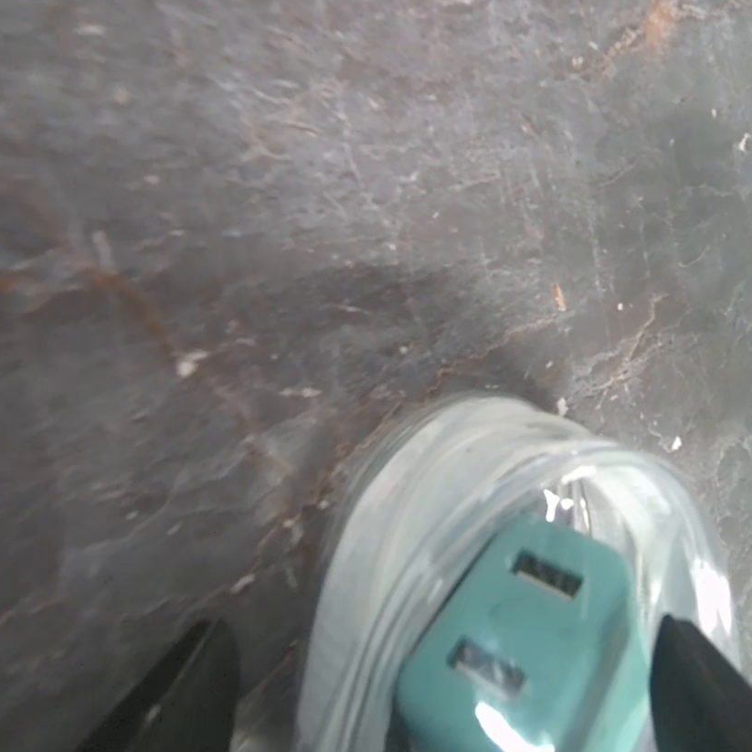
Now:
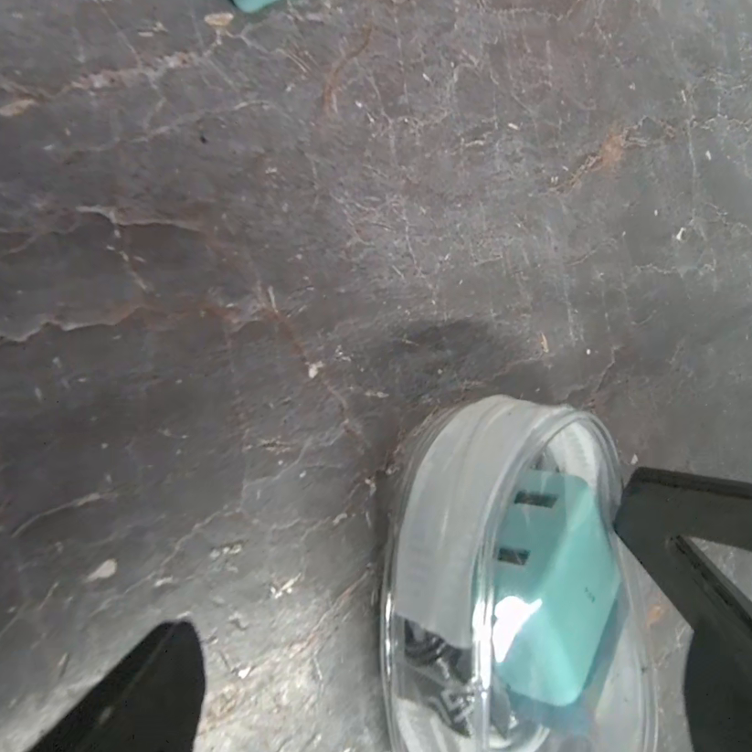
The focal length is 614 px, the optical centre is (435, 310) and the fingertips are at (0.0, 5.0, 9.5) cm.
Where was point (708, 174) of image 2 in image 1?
out of view
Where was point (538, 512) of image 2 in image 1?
[550, 597]
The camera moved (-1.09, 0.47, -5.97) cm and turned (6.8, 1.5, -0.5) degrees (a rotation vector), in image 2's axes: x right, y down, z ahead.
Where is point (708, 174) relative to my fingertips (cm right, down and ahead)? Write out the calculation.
In image 1: out of view, so can't triangulate
Depth ≈ 28.8 cm
Right of the camera ≈ 12.8 cm
Down from the camera ≈ -6.0 cm
Offset = (right, down, depth) − fingertips = (12.8, -6.0, 28.8) − (0.0, 5.0, 9.5) = (12.8, -11.0, 19.3) cm
If I closed now, would that point be between the fingertips? no
